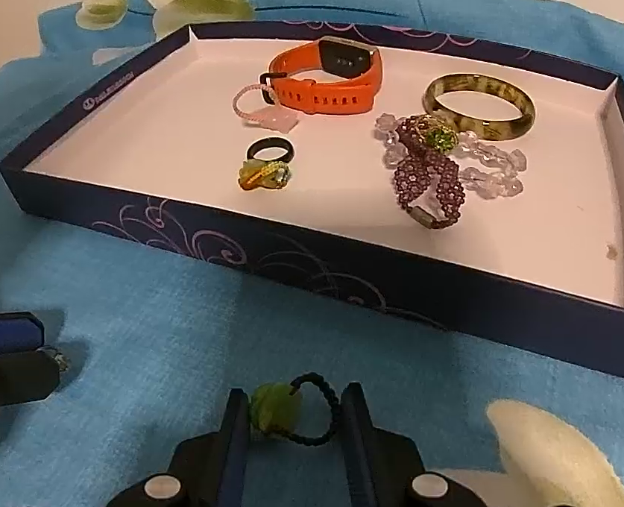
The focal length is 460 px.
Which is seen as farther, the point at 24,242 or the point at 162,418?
the point at 24,242

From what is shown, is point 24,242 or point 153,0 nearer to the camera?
point 24,242

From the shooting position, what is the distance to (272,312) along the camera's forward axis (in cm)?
15.5

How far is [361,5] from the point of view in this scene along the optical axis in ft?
1.05

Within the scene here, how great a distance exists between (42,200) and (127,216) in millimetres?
63

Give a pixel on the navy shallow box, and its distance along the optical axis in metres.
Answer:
[364, 287], 0.144 metres

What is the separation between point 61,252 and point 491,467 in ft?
0.63

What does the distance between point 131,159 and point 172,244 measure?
0.09 meters

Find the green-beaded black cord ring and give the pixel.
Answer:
[289, 414]

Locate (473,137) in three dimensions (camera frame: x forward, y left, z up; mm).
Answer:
(213, -80, 58)

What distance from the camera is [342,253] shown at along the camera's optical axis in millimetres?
136

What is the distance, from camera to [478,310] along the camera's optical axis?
129mm

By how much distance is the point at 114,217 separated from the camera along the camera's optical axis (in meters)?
0.18

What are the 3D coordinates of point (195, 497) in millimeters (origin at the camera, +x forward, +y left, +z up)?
(74, 21, -45)

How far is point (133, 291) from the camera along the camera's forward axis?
168 millimetres

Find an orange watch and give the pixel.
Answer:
(327, 79)

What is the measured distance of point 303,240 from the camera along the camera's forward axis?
0.457 feet

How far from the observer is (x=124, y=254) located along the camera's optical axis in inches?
7.17

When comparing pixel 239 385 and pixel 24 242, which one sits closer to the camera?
pixel 239 385

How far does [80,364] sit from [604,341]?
174 mm
